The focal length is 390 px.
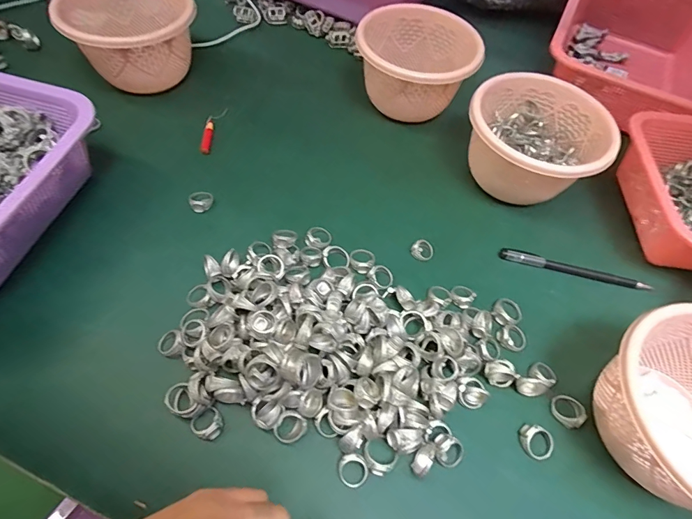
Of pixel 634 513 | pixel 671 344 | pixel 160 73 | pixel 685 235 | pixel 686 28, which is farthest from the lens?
pixel 686 28

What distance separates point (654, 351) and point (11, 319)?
548 mm

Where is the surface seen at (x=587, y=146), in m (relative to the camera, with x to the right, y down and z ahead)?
(0.269, -0.126, 0.437)

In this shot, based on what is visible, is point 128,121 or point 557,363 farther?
point 128,121

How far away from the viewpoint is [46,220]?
0.368m

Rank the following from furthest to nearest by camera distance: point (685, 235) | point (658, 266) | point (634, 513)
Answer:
1. point (658, 266)
2. point (685, 235)
3. point (634, 513)

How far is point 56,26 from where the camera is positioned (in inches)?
16.61

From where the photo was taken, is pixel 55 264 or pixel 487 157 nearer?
pixel 55 264

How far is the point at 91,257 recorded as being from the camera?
0.359 m

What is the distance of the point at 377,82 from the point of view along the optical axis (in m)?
0.482

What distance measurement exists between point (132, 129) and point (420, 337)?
0.398 m

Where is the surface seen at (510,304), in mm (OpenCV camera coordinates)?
(158, 43, 378)

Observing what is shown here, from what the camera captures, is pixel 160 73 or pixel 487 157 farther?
pixel 160 73

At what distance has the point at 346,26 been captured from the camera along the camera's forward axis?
602 mm

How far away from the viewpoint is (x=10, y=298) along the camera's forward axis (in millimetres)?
332

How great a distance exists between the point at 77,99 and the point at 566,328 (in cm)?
51.4

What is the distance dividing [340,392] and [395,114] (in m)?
0.353

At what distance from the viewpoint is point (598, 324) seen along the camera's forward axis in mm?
378

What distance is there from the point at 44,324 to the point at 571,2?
2.463 ft

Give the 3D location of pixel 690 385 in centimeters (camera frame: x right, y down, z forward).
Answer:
(29.9, 10.9, 34.0)

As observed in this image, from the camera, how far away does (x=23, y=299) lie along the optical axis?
1.090ft

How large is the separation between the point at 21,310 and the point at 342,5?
2.081 ft

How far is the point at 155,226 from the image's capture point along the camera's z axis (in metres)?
0.401
